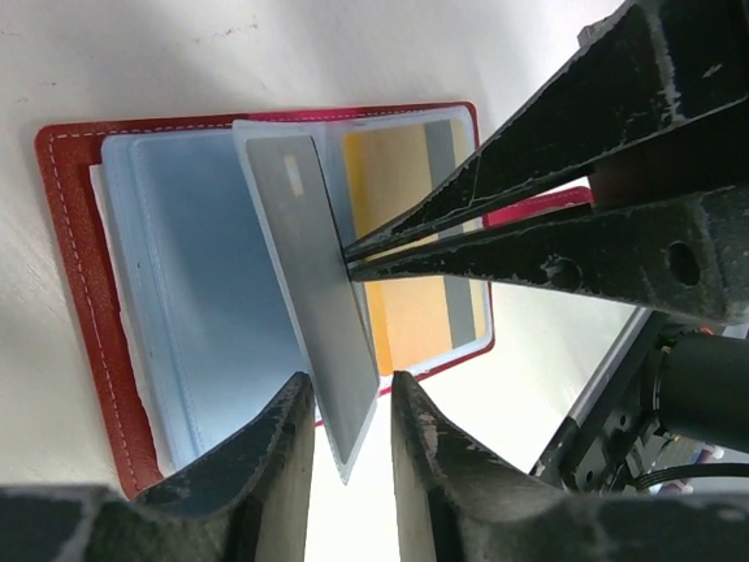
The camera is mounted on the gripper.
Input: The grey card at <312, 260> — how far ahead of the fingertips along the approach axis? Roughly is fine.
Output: approximately 3 centimetres
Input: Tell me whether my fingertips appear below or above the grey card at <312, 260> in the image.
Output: below
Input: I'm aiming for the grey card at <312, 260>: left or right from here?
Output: left
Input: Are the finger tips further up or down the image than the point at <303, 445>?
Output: up
